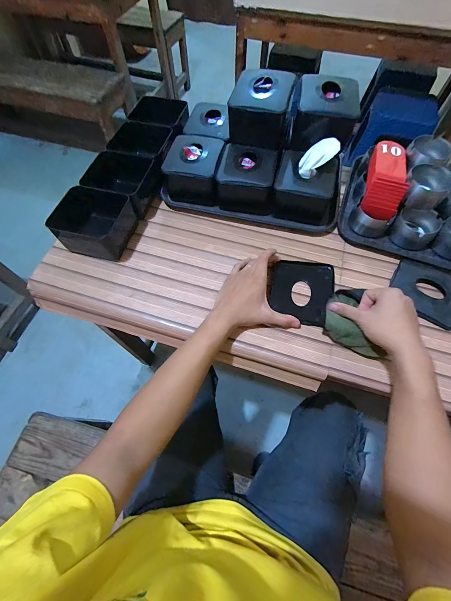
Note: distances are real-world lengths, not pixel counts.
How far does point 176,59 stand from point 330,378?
8.245 feet

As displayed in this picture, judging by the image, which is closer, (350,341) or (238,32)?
(350,341)

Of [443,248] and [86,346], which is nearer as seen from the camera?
[443,248]

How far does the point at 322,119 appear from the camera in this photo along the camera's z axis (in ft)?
1.733

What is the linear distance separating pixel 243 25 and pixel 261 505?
1804 millimetres

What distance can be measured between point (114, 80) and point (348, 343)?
5.701 ft

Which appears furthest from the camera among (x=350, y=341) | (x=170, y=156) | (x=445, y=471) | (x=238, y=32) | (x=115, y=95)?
(x=115, y=95)

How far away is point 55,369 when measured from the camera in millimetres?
1223

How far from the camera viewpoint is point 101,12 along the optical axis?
131.5 centimetres

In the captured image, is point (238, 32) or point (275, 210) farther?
point (238, 32)

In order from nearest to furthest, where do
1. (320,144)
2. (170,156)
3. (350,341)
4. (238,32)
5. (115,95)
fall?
(350,341) < (320,144) < (170,156) < (238,32) < (115,95)

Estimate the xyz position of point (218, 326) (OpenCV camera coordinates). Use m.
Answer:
(-0.012, 0.043, 0.437)

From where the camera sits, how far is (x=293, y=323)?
0.467m

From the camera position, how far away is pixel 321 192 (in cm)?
51.7

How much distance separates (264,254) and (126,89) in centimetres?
168.8

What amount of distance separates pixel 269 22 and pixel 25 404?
6.711 feet

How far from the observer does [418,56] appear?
1.200 m

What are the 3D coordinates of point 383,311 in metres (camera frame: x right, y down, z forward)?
(0.233, 0.017, 0.389)

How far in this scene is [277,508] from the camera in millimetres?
501

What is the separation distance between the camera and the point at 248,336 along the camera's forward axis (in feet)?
1.557

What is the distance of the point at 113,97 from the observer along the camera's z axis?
141.7cm

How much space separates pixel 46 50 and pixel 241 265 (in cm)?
252.6

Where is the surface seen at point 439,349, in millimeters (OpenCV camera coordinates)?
(378, 87, 467)
